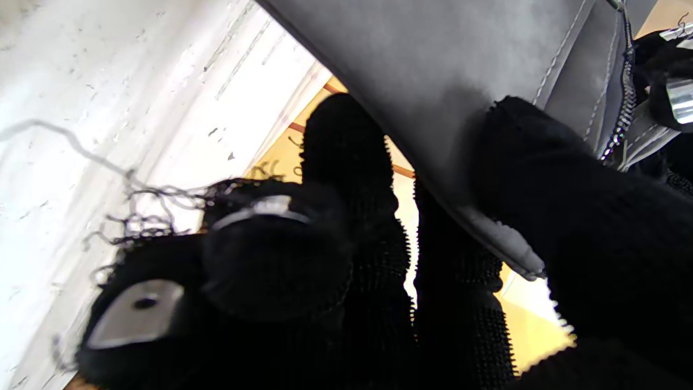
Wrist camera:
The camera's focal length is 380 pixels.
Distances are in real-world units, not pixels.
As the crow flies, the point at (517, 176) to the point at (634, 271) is 3.1 centimetres.
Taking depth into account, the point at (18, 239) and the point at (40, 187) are 3.8 centimetres apart.
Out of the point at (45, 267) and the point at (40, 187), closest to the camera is the point at (40, 187).
